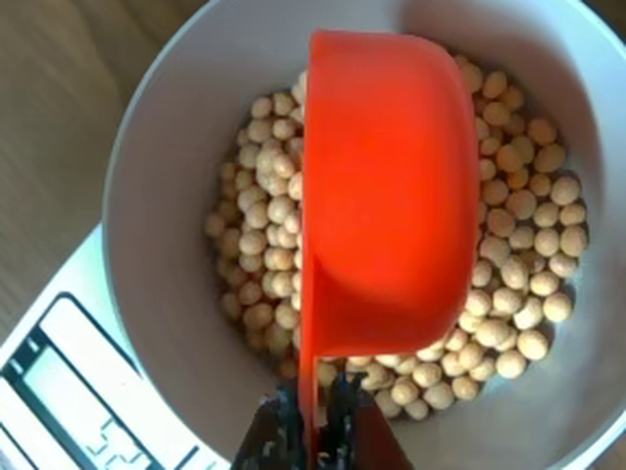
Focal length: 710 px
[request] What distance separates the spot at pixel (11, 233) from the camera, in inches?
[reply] I'd say 10.2 in.
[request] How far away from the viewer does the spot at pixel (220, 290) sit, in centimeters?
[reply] The spot at pixel (220, 290) sits about 18.6 cm away.
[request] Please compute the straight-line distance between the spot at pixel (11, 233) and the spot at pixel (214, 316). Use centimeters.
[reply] Best guess: 12.0 cm.
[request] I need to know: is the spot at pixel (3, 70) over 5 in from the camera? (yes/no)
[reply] Yes
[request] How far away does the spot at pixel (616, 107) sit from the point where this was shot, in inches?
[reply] 5.6 in.
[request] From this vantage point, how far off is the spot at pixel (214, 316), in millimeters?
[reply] Maybe 180 mm.
